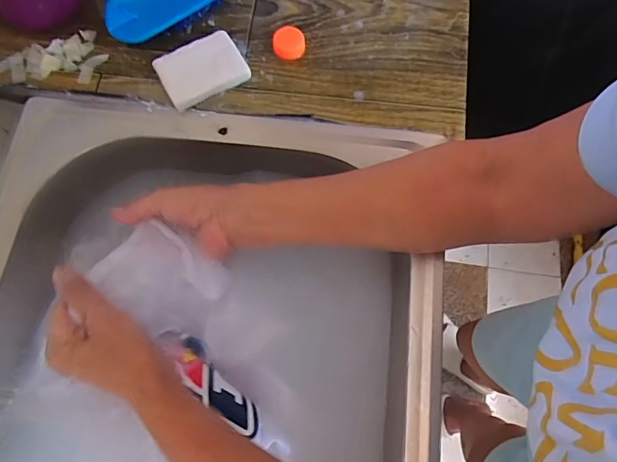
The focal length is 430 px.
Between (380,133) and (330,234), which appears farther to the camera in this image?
(380,133)

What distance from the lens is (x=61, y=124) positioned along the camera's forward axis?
15.99 inches

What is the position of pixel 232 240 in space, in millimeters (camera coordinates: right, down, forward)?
(-66, 8, 375)

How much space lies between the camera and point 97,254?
0.443m

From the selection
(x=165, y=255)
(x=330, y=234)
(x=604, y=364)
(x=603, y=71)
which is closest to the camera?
(x=604, y=364)

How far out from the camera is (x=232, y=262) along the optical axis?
1.339 ft

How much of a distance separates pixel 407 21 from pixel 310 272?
0.904 feet

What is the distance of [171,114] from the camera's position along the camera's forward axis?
408mm

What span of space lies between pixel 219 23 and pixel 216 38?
0.036 meters

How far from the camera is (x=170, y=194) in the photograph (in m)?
0.378

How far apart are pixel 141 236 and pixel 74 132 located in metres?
0.120

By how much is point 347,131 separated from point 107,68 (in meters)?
0.247

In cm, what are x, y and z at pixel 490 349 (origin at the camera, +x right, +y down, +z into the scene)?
(26.0, 16.9, 61.3)

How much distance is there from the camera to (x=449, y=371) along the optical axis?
3.657ft

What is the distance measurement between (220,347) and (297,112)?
23.2cm

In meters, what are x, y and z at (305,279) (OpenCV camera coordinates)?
(-0.003, 0.048, 0.420)

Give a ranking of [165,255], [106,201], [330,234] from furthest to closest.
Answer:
[106,201], [165,255], [330,234]

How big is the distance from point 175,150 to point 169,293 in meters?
0.139

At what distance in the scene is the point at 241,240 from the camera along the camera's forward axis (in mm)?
374

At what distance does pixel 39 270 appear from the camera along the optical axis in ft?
1.334

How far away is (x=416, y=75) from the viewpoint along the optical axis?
0.423 metres

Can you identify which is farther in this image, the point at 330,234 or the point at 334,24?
the point at 334,24
